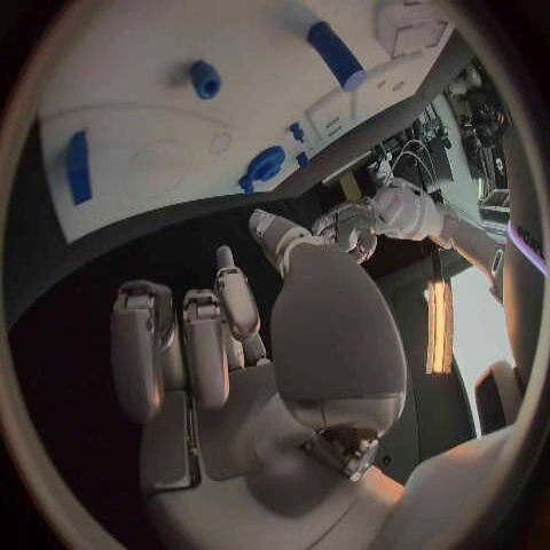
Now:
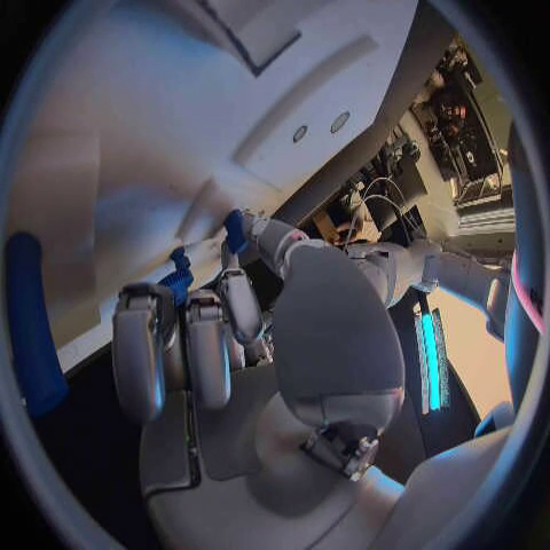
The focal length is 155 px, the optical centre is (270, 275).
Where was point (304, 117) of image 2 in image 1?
[384, 78]
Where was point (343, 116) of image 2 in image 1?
[399, 84]
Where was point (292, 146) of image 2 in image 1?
[374, 90]
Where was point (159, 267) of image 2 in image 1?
[282, 130]
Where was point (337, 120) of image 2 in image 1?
[396, 85]
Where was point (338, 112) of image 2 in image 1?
[398, 81]
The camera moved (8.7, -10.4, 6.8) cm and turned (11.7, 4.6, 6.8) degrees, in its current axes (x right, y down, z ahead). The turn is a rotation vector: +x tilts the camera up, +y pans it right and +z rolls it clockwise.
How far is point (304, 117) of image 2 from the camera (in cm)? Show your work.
Same point in image 1: (384, 78)
Lens distortion: too large to triangulate
Depth ≈ 7.8 cm
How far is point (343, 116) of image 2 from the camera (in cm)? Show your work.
Same point in image 1: (399, 84)
Lens distortion: too large to triangulate
Depth ≈ 9.6 cm
